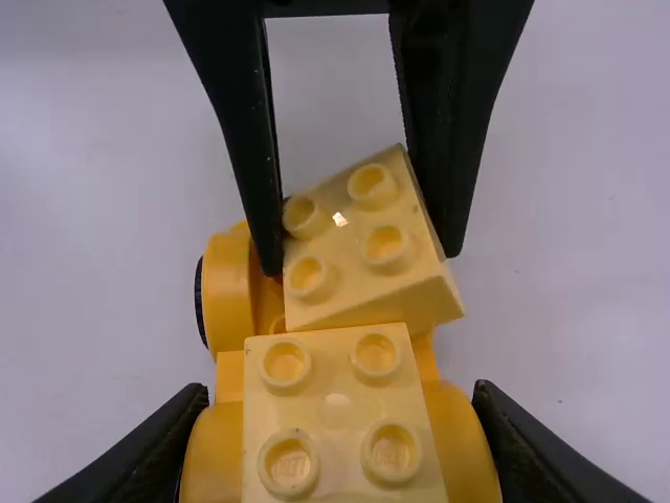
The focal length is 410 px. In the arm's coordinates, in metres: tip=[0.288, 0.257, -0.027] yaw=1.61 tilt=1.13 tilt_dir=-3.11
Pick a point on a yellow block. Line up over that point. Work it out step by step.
Yellow block: pixel (210, 476)
Where the gripper would land: (339, 406)
Error right in the image ≈ -0.022 m
Error up in the image ≈ -0.018 m
Image right, in the arm's axes = (cos(yaw), sin(yaw)) = (cos(1.61), sin(1.61)) = (-0.039, 0.999)
Image up, in the arm's axes = (-sin(yaw), cos(yaw)) = (-0.999, -0.039)
Move = error right × image right + error up × image up = -0.022 × (-0.039, 0.999) + (-0.018) × (-0.999, -0.039) = (0.019, -0.021) m
New position = tip + move = (0.288, 0.257) + (0.019, -0.021) = (0.307, 0.236) m
Length of the move = √(0.019² + (-0.021)²) = 0.028 m
Lined up to begin with (within 0.02 m)? 0.028 ≥ 0.02, so no
